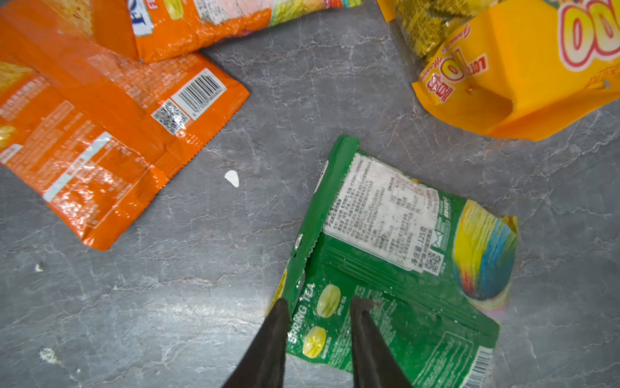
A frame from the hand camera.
(1) If you're looking at the green packet seen at (397, 243) in the image and want to look at the orange fruit-candy packet seen at (106, 122) next, which way do you shift your gaze, right or left?
Solution: Left.
(2) Scanning the image right to left, which of the orange fruit-candy packet seen at (106, 122) or the green packet seen at (397, 243) would the arm reach last?
Solution: The orange fruit-candy packet.
(3) Does a band rising from the image's bottom edge touch the green packet seen at (397, 243) before it touches the orange fruit-candy packet seen at (106, 122)?
Solution: Yes.
